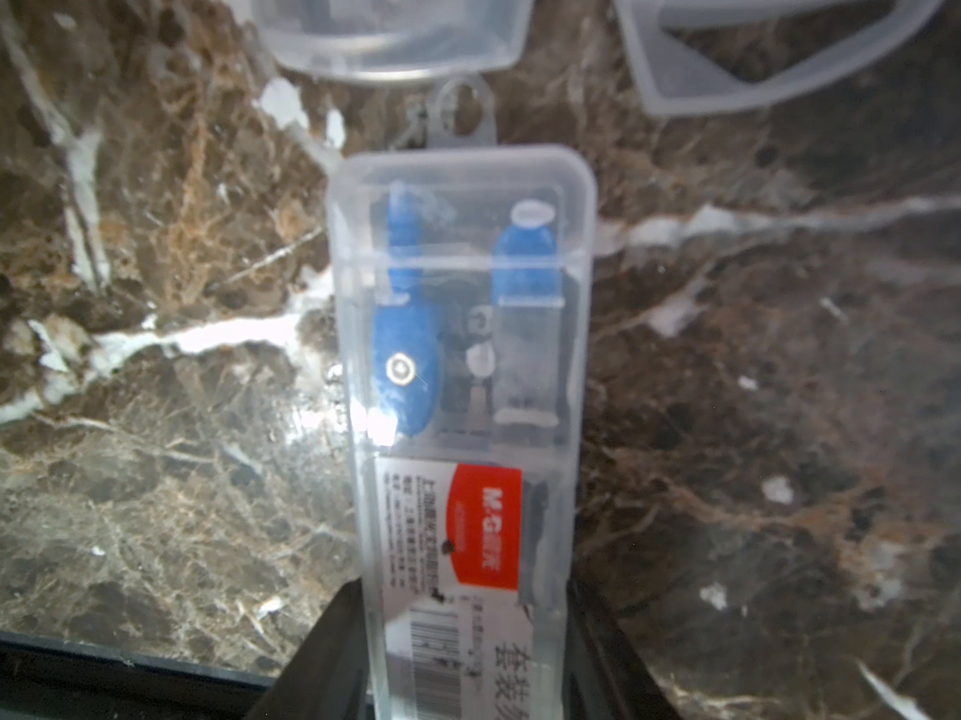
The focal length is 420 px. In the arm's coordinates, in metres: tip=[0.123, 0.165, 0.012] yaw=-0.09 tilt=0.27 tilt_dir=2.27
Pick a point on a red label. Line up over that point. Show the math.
Red label: at (486, 489)
Spot straight below the gripper: (464, 596)
Error right in the picture ≈ 0.007 m
Error up in the picture ≈ 0.035 m
Picture right, in the arm's axes = (cos(yaw), sin(yaw)) = (cos(-0.09), sin(-0.09)) = (0.996, -0.090)
Picture up, in the arm's axes = (-sin(yaw), cos(yaw)) = (0.090, 0.996)
Move = error right · picture right + error up · picture up = 0.007 · (0.996, -0.090) + 0.035 · (0.090, 0.996) = (0.010, 0.034) m
Goal = tip + move = (0.123, 0.165) + (0.010, 0.034) = (0.133, 0.199) m
Distance to move = √(0.010² + 0.034²) = 0.035 m
Lined up before the move (within 0.02 m)? 0.035 ≥ 0.02, so no
